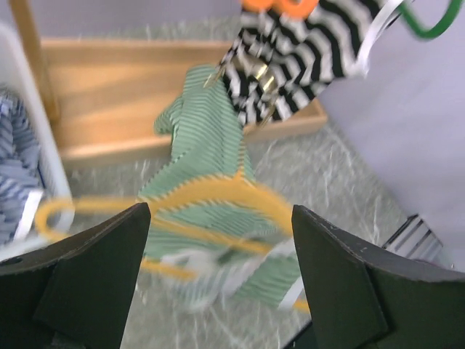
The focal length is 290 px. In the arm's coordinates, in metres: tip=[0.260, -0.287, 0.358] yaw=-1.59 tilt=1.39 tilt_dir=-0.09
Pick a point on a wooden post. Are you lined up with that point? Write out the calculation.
Wooden post: at (25, 14)
Going straight down, the gripper lands at: (146, 287)
Error right in the image ≈ -0.191 m
Error up in the image ≈ 0.243 m
Image right, in the arm's axes = (cos(yaw), sin(yaw)) = (cos(-1.59), sin(-1.59)) = (-0.019, -1.000)
Image up, in the arm's axes = (-sin(yaw), cos(yaw)) = (1.000, -0.019)
Move = error right × image right + error up × image up = -0.191 × (-0.019, -1.000) + 0.243 × (1.000, -0.019) = (0.247, 0.186) m
Goal = tip + move = (0.260, -0.287) + (0.247, 0.186) = (0.507, -0.101) m
Length of the move = √(0.247² + 0.186²) = 0.309 m
Lined up (within 0.02 m)? 0.309 ≥ 0.02, so no
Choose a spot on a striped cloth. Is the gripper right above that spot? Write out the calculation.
Striped cloth: at (200, 120)
Going straight down, the gripper lands at: (146, 287)
Error right in the image ≈ 0.040 m
Error up in the image ≈ 0.261 m
Image right, in the arm's axes = (cos(yaw), sin(yaw)) = (cos(-1.59), sin(-1.59)) = (-0.019, -1.000)
Image up, in the arm's axes = (-sin(yaw), cos(yaw)) = (1.000, -0.019)
Move = error right × image right + error up × image up = 0.040 × (-0.019, -1.000) + 0.261 × (1.000, -0.019) = (0.260, -0.045) m
Goal = tip + move = (0.260, -0.287) + (0.260, -0.045) = (0.520, -0.332) m
Length of the move = √(0.260² + (-0.045)²) = 0.264 m
Lined up (within 0.02 m)? 0.264 ≥ 0.02, so no
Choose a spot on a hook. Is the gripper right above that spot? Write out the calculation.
Hook: at (423, 33)
Going straight down, the gripper lands at: (146, 287)
Error right in the image ≈ 0.238 m
Error up in the image ≈ 0.254 m
Image right, in the arm's axes = (cos(yaw), sin(yaw)) = (cos(-1.59), sin(-1.59)) = (-0.019, -1.000)
Image up, in the arm's axes = (-sin(yaw), cos(yaw)) = (1.000, -0.019)
Move = error right × image right + error up × image up = 0.238 × (-0.019, -1.000) + 0.254 × (1.000, -0.019) = (0.249, -0.243) m
Goal = tip + move = (0.260, -0.287) + (0.249, -0.243) = (0.509, -0.530) m
Length of the move = √(0.249² + (-0.243)²) = 0.348 m
Lined up (within 0.02 m)? 0.348 ≥ 0.02, so no
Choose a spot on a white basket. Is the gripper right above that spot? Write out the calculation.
White basket: at (15, 70)
Going straight down, the gripper lands at: (146, 287)
Error right in the image ≈ -0.237 m
Error up in the image ≈ 0.268 m
Image right, in the arm's axes = (cos(yaw), sin(yaw)) = (cos(-1.59), sin(-1.59)) = (-0.019, -1.000)
Image up, in the arm's axes = (-sin(yaw), cos(yaw)) = (1.000, -0.019)
Move = error right × image right + error up × image up = -0.237 × (-0.019, -1.000) + 0.268 × (1.000, -0.019) = (0.273, 0.232) m
Goal = tip + move = (0.260, -0.287) + (0.273, 0.232) = (0.533, -0.055) m
Length of the move = √(0.273² + 0.232²) = 0.358 m
Lined up (within 0.02 m)? 0.358 ≥ 0.02, so no
